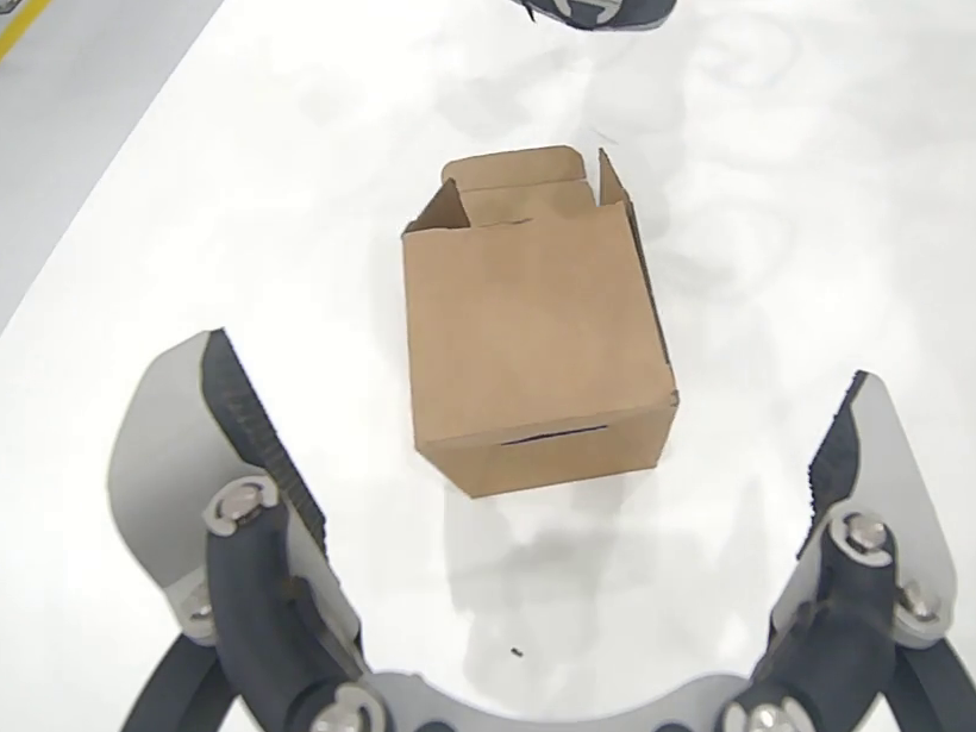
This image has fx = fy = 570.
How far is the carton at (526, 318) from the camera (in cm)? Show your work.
Real size ≈ 8.1 cm
Endpoints: (407, 338), (654, 297)
Size in pixels = sqrt((654 - 407)^2 + (338 - 297)^2) = 250 px
Depth = focal length * real size / size in pixels = 570 * 8.1 / 250 = 18.5 cm
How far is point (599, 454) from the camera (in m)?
0.208
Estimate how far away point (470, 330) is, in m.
0.184
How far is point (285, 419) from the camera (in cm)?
25.8
